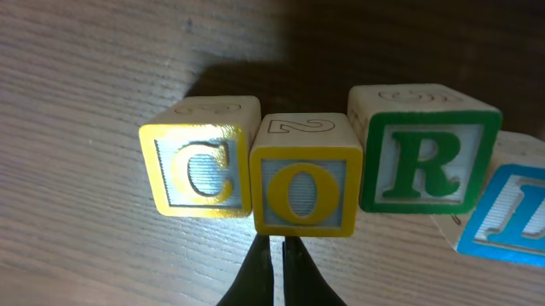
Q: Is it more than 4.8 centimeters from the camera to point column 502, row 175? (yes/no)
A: Yes
